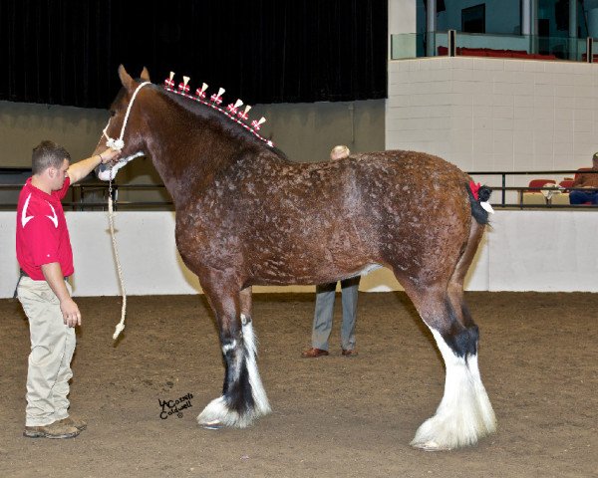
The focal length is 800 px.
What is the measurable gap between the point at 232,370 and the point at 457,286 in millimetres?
1430

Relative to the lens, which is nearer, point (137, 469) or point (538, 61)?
point (137, 469)

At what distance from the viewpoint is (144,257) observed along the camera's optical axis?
1075 centimetres

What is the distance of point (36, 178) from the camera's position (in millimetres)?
4316

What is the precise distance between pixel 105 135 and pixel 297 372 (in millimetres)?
2375

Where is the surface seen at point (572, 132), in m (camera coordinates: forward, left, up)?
(15.89, -5.43, 2.11)

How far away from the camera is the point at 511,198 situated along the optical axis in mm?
14883

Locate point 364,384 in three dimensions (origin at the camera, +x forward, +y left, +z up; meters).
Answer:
(5.85, -0.48, -1.07)

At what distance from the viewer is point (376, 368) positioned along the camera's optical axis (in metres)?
6.39

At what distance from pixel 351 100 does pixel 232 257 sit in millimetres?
12542

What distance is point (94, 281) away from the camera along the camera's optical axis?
1059cm

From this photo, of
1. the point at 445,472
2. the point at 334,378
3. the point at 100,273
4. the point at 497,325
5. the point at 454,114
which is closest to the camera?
the point at 445,472

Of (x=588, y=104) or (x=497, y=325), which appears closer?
(x=497, y=325)

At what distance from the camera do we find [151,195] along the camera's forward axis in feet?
59.9

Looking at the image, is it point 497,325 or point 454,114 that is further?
point 454,114

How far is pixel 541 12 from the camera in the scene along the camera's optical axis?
55.2 feet

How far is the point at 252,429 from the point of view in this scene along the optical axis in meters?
4.68

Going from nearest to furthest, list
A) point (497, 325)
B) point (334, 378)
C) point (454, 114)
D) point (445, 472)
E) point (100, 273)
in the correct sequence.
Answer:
1. point (445, 472)
2. point (334, 378)
3. point (497, 325)
4. point (100, 273)
5. point (454, 114)

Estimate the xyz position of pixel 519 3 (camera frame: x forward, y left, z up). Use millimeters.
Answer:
(16578, -4574, 4884)

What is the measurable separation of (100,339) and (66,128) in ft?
35.4

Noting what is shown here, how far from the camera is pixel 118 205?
1248 cm

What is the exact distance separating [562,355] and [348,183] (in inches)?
137

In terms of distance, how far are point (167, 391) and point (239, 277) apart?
1385mm
